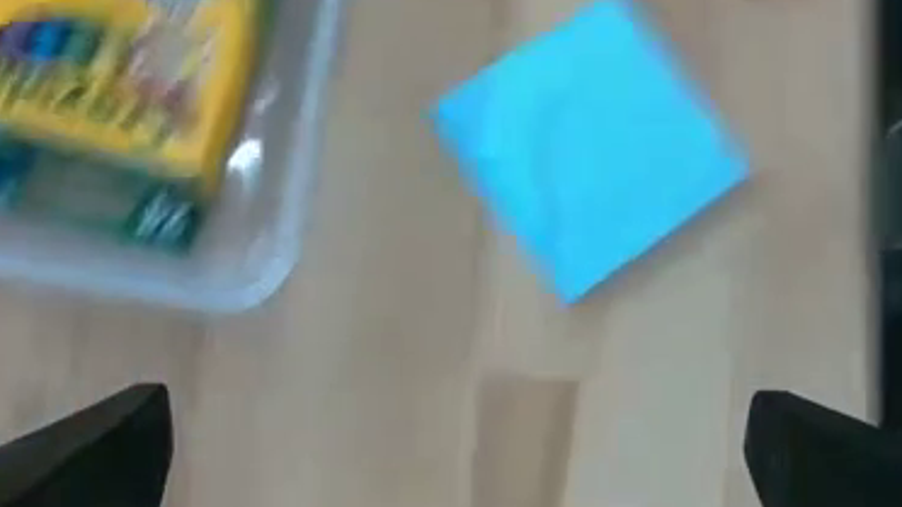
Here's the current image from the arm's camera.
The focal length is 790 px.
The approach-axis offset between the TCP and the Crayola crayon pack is 11.8 cm.
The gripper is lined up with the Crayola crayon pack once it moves 9.1 cm left and 4.4 cm up.
